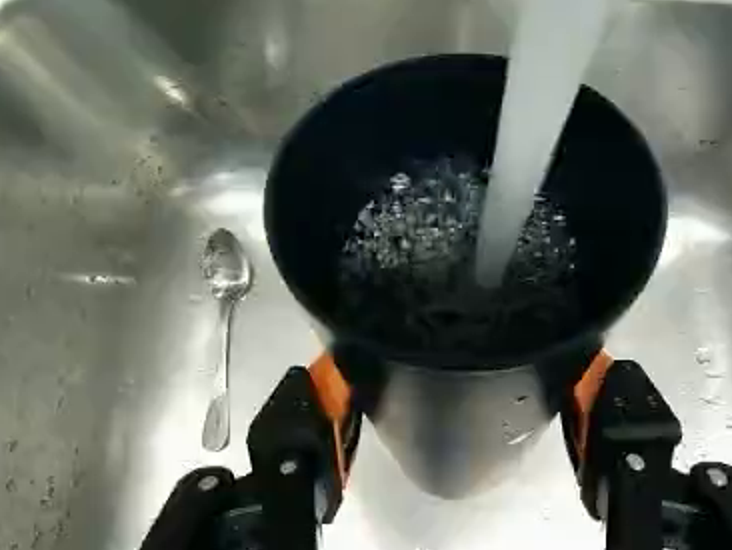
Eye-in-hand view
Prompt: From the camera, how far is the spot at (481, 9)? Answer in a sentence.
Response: The camera is separated from the spot at (481, 9) by 9.9 inches.

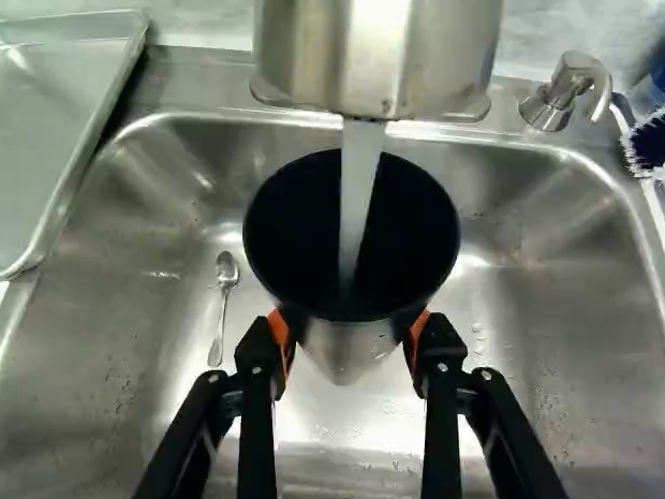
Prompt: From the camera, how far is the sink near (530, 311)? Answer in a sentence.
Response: The camera is separated from the sink near (530, 311) by 13.9 inches.

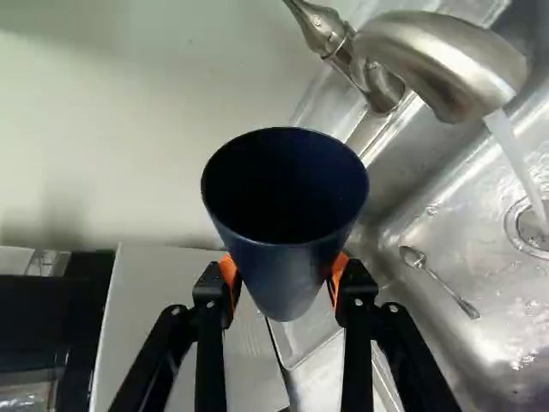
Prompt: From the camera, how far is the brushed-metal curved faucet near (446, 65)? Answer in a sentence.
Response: The camera is separated from the brushed-metal curved faucet near (446, 65) by 4.7 inches.

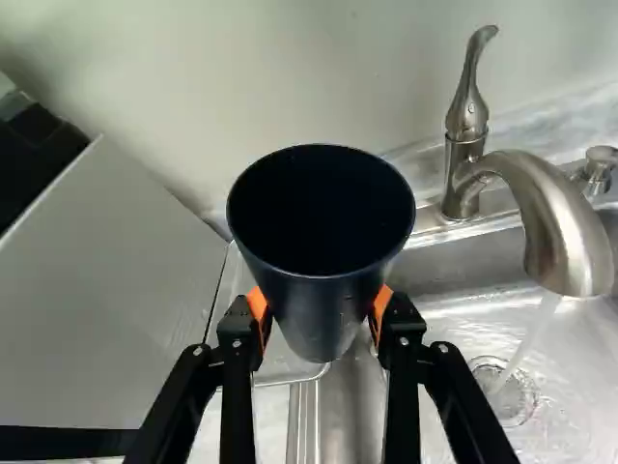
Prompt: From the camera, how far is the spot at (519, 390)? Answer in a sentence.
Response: The camera is separated from the spot at (519, 390) by 15.9 inches.

